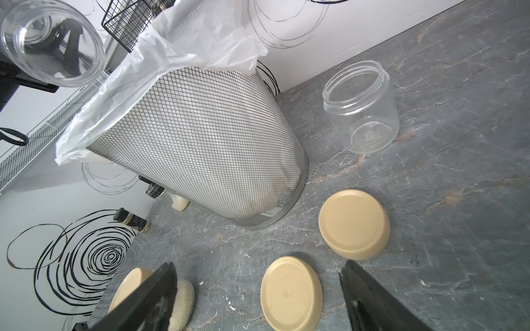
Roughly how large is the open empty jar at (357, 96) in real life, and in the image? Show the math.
Physical size ≈ 12.7 cm
Opposite edges: (349, 65), (373, 152)
Size in pixels = √((373 − 349)² + (152 − 65)²) = 90 px
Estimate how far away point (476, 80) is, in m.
0.252
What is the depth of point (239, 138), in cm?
23.9
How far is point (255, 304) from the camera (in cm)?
27.6
